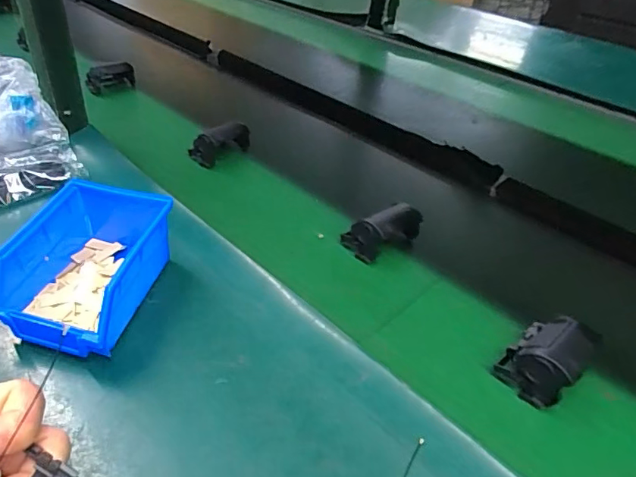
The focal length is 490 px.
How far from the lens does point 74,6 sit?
105.7cm

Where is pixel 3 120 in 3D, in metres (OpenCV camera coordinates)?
(-0.389, -0.146, 0.552)

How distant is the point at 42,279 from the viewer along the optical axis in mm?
412

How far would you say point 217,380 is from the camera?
381 mm

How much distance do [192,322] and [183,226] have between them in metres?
0.12

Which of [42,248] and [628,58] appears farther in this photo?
[628,58]

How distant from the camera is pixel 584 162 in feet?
2.30

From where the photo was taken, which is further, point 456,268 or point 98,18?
point 98,18

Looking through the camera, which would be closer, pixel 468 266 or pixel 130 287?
pixel 130 287

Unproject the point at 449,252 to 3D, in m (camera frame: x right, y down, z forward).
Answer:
(0.141, 0.015, 0.577)

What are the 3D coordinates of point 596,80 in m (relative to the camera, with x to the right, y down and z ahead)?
(0.462, -0.270, 0.905)

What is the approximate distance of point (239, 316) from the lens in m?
0.43

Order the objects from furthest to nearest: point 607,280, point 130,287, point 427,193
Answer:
point 427,193 > point 607,280 > point 130,287

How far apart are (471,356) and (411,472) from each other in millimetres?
130

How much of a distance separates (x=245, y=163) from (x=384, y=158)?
18.5 centimetres

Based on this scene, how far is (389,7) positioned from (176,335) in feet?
2.75

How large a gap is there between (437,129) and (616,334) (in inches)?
14.67

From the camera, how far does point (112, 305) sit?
36.3cm

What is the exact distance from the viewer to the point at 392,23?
1.03 metres

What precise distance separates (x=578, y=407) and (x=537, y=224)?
0.24 meters

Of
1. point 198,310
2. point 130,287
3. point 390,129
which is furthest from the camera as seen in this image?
point 390,129

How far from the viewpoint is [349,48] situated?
972 mm

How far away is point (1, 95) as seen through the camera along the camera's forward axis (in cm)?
54.5
